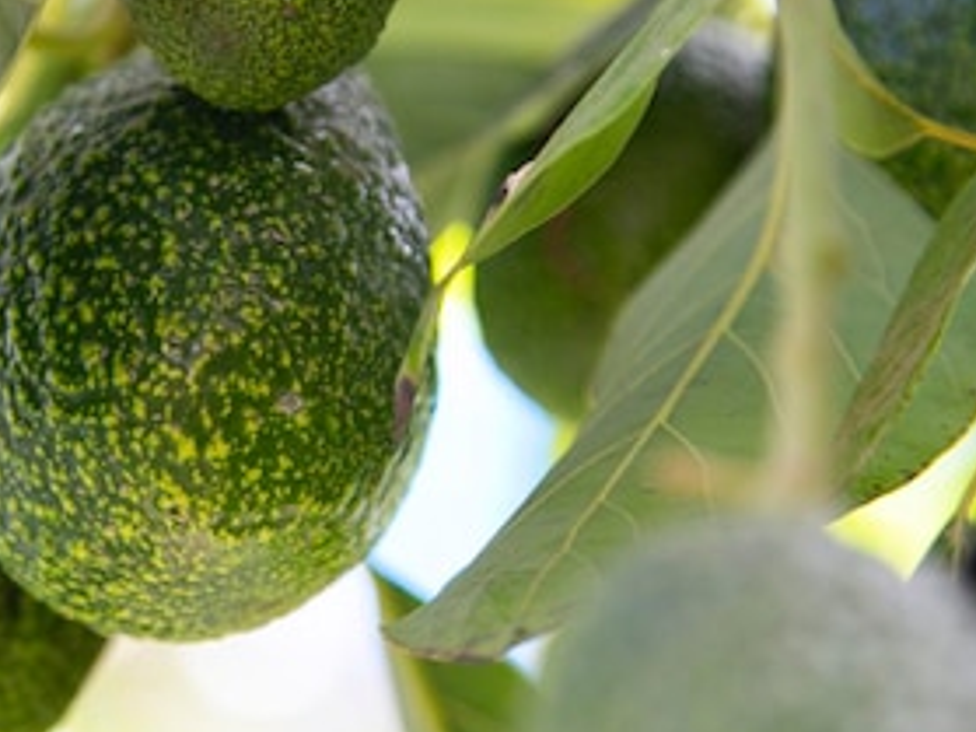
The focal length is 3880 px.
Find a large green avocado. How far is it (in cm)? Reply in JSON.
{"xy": [180, 351], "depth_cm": 54.9}
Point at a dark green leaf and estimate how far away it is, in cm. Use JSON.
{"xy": [701, 401], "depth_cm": 53.3}
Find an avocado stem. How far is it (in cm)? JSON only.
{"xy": [816, 64], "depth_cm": 42.7}
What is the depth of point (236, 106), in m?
0.57
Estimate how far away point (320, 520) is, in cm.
55.7
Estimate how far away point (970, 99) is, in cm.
60.7
